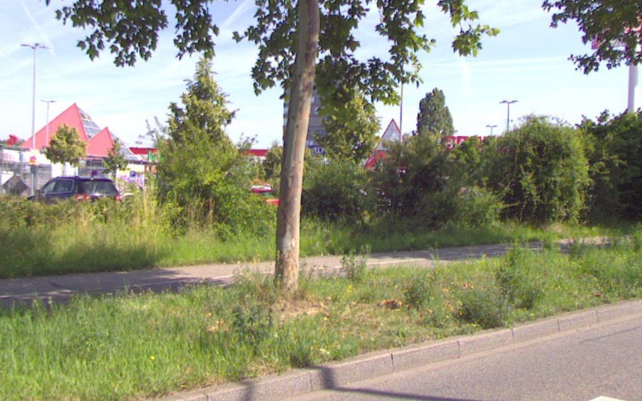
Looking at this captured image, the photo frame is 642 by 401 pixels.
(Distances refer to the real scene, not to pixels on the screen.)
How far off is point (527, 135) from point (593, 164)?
5115mm

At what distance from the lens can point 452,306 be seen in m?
8.43

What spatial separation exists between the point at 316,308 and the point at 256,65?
526cm

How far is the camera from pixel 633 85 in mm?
79972

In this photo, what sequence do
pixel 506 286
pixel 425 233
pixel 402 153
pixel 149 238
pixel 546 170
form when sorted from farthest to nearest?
pixel 546 170
pixel 402 153
pixel 425 233
pixel 149 238
pixel 506 286

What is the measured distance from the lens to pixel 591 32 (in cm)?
1848

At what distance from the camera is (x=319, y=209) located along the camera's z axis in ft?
63.8

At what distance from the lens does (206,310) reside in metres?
7.55

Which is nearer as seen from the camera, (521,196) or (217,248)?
(217,248)

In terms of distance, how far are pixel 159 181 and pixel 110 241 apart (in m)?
3.63

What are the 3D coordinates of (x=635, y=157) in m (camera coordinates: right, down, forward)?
(13.38, -1.79, 31.53)

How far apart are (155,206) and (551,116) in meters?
15.7

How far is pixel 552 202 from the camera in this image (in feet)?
84.8

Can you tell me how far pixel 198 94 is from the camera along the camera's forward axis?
25.6m

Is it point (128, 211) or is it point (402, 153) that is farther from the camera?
point (402, 153)

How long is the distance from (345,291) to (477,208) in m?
15.7

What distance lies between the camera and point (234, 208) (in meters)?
17.1

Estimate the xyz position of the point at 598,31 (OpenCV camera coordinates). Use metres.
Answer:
(7.28, -4.27, 19.31)

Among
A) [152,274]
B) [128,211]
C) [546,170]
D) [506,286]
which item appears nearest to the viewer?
[506,286]

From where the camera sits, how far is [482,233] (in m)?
22.4

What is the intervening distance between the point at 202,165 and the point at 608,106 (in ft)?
79.5

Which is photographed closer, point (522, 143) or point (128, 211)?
point (128, 211)

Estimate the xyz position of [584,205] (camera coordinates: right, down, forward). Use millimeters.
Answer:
(10081, 201, 28151)
